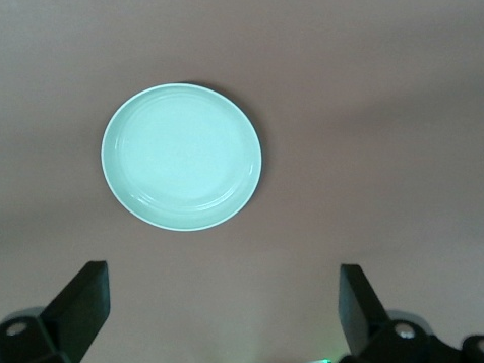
Is the blue plate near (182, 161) positioned less than 50 centimetres from the arm's fingertips? Reply YES or NO. -> YES
